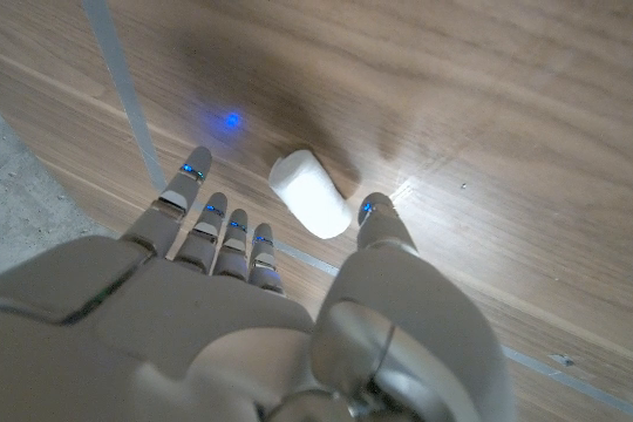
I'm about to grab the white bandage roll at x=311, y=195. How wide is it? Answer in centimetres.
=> 3.1cm.
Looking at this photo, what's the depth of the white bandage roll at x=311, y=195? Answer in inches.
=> 6.4in.
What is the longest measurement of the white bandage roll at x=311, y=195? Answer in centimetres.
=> 6.1cm.
